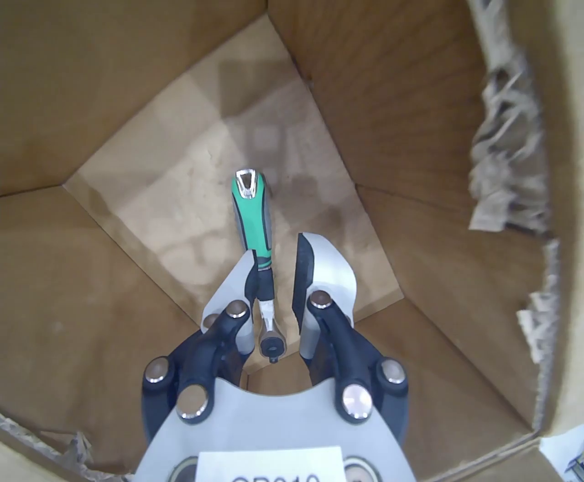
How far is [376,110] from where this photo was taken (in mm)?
101

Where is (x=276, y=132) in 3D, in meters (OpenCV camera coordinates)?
(-0.008, -0.088, 0.181)

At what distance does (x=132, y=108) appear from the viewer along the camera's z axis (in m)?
0.154

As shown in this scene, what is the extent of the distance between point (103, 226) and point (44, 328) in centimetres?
10.1

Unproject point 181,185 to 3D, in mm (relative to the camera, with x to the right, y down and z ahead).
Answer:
(-92, -46, 192)

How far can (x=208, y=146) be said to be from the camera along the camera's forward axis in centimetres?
18.1

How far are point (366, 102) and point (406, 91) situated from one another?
0.032m

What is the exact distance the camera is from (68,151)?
143mm

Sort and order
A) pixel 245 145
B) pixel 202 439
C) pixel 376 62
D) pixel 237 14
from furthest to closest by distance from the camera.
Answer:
pixel 245 145 → pixel 237 14 → pixel 376 62 → pixel 202 439

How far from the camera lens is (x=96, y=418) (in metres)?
0.129

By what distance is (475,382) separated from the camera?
0.512ft

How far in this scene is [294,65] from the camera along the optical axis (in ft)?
0.535

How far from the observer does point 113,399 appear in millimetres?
146

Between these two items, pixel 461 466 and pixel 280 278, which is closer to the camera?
pixel 461 466

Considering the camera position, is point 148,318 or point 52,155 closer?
point 52,155

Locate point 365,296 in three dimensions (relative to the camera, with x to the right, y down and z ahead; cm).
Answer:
(8.8, 6.5, 24.7)

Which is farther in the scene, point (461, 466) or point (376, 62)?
point (461, 466)

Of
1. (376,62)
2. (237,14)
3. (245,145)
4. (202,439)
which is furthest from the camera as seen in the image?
(245,145)

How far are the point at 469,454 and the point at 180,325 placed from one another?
10.28 inches

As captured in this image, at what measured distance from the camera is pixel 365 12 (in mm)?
69

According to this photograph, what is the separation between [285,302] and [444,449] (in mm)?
170

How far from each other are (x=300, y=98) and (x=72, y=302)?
22.7 centimetres

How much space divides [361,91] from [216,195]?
0.141 m
